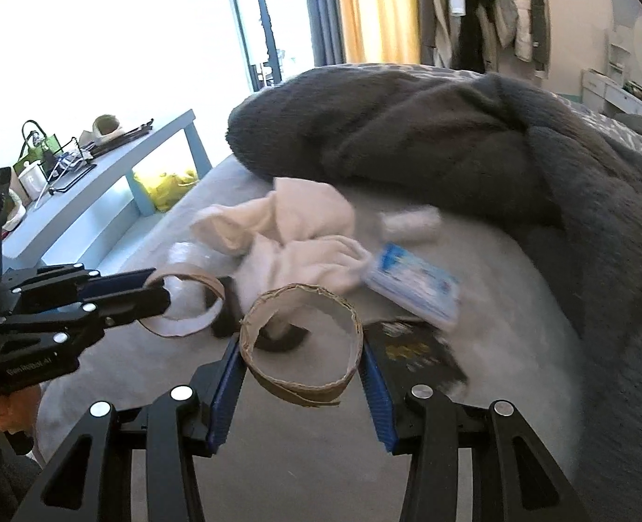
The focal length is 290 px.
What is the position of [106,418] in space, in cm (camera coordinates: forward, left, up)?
(5.6, 6.1, -4.6)

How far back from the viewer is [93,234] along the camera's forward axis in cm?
96.8

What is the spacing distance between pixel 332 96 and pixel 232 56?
2148mm

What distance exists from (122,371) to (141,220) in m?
1.262

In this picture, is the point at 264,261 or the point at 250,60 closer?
the point at 264,261

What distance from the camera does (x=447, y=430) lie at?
2.29 inches

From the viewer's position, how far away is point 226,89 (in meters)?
1.766

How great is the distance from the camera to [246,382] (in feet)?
0.569

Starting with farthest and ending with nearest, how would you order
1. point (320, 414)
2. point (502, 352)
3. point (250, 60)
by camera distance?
point (250, 60), point (502, 352), point (320, 414)

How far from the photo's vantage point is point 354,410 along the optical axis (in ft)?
0.521

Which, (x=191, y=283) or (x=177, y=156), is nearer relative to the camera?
(x=191, y=283)

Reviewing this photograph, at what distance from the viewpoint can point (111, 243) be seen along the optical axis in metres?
1.052

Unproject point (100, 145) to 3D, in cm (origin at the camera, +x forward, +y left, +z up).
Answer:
(61.8, 65.2, 35.3)

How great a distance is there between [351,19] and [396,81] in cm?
158.8

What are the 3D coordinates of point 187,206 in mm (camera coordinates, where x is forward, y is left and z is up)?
(340, 172, 72)

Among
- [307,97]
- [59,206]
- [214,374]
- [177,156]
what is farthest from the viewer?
[177,156]

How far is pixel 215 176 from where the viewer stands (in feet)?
1.291

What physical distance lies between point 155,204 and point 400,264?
1329 millimetres

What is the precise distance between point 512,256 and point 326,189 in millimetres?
205

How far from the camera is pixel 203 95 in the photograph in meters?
1.542

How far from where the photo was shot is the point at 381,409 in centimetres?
7.8

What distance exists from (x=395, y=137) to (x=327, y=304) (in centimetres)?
19.7
